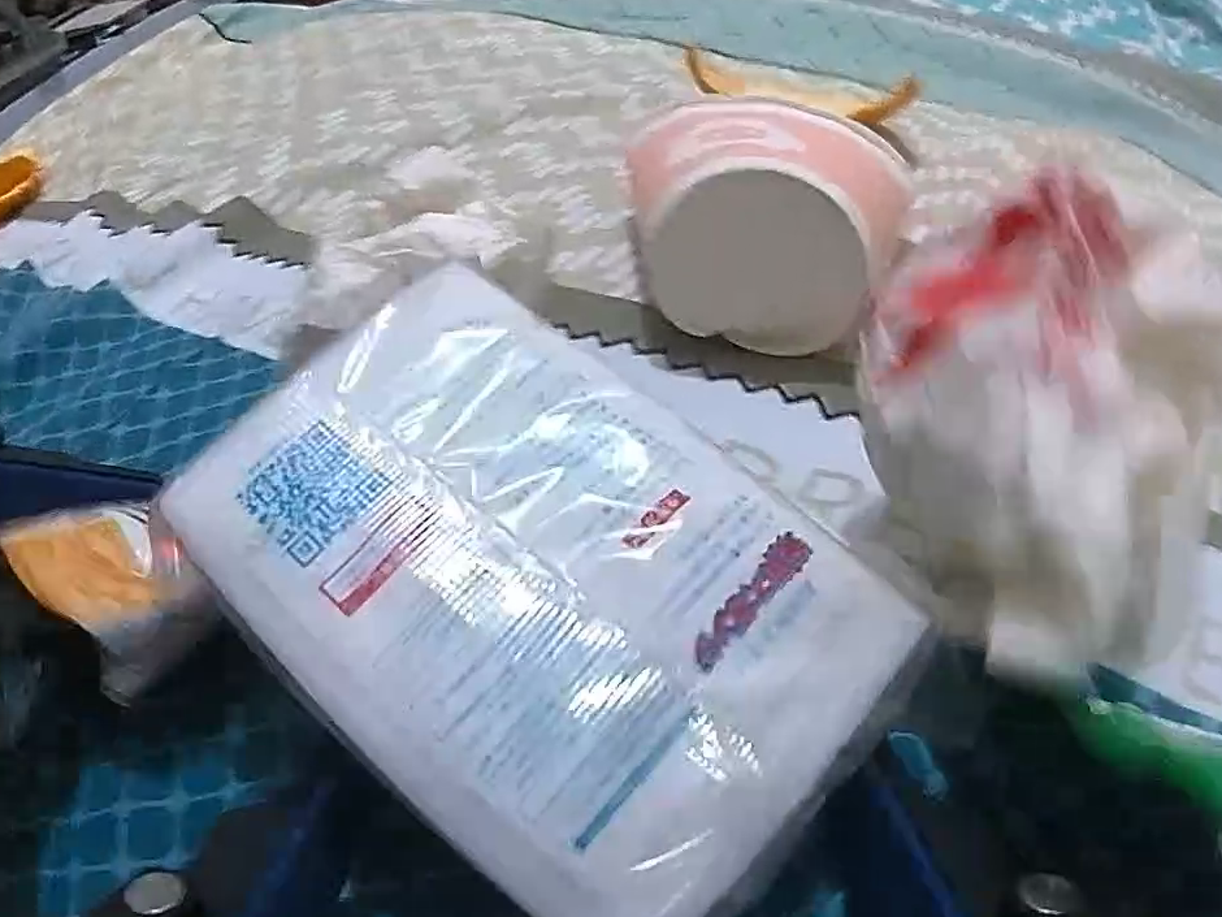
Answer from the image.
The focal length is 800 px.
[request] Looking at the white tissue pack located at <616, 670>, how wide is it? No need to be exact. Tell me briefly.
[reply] About 0.06 meters, judging by the image.
